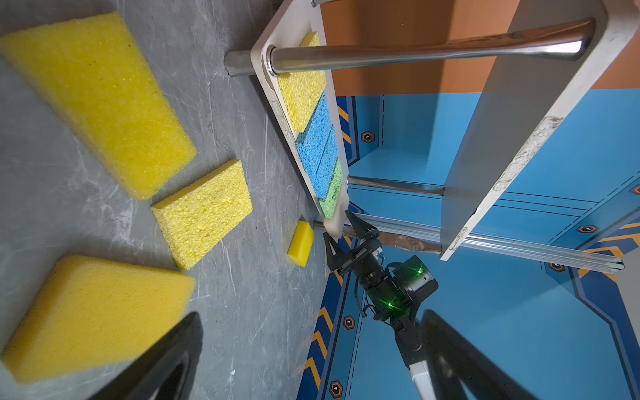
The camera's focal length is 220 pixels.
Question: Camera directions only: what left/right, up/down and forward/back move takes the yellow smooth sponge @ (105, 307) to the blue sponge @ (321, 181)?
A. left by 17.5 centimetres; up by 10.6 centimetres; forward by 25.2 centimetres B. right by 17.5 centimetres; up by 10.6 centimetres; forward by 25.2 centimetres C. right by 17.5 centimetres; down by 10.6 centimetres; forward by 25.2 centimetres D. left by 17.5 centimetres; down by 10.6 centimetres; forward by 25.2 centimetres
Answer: B. right by 17.5 centimetres; up by 10.6 centimetres; forward by 25.2 centimetres

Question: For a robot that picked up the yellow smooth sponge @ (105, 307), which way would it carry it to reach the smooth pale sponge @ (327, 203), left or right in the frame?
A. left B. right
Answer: B. right

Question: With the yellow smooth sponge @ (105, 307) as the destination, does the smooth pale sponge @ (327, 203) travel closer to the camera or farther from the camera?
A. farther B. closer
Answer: B. closer

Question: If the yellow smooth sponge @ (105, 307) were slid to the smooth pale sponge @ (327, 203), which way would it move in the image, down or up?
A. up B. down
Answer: A. up

